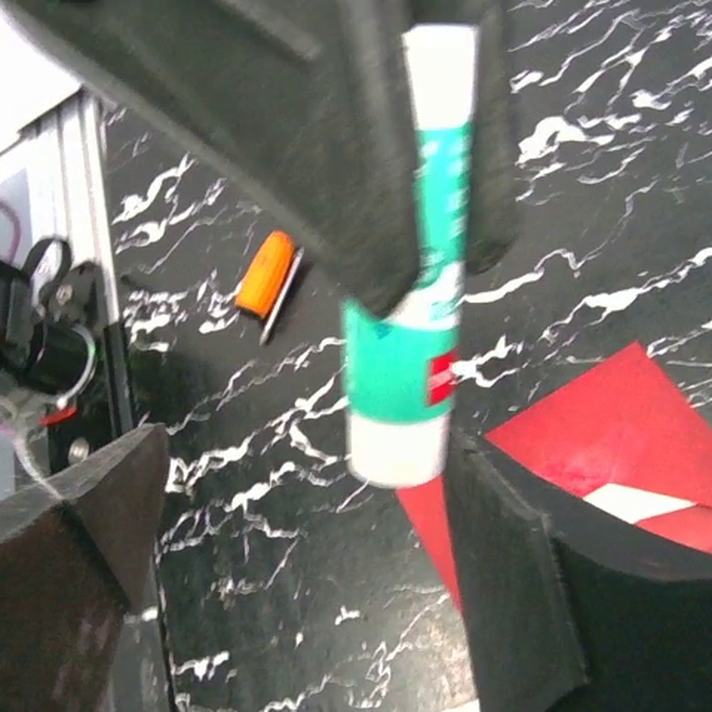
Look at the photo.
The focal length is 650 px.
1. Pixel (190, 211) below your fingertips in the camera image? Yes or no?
No.
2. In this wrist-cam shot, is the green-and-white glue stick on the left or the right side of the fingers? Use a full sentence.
Measured against the claw, the green-and-white glue stick lies right.
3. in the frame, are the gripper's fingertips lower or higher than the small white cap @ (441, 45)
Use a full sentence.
The gripper's fingertips are lower in the frame.
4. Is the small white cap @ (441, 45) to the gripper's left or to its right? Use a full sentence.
The side of the gripper that the small white cap @ (441, 45) is on is the right.
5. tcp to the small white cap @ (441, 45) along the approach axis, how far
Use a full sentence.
The approach-axis offset between the TCP and the small white cap @ (441, 45) is 0.6 centimetres.
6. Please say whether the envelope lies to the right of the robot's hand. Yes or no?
yes
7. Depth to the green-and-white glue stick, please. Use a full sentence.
From the lens, the green-and-white glue stick is about 10.3 centimetres away.
